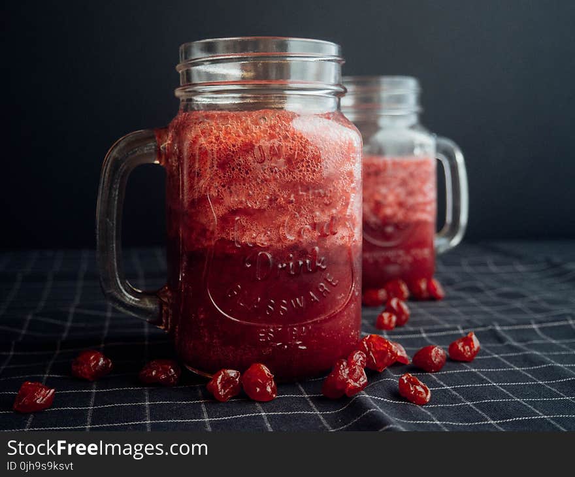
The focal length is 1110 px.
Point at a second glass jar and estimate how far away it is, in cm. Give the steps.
Position in the image: (402, 180)
Endpoints: (387, 76), (418, 278)
Size in pixels = √((418 − 387)² + (278 − 76)²) = 204 px
True size ≈ 11.7 cm
Distance from the camera = focal length × true size ÷ size in pixels = 1110 × 11.7 ÷ 204 = 63.7 cm
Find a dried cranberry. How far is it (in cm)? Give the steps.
Position in the image: (356, 373)
Endpoints: (353, 395), (359, 351)
Size in pixels = √((359 − 353)² + (395 − 351)²) = 44 px
True size ≈ 1.8 cm
Distance from the camera = focal length × true size ÷ size in pixels = 1110 × 1.8 ÷ 44 = 45.4 cm
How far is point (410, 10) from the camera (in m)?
0.80
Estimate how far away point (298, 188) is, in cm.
44.8
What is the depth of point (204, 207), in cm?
45.1
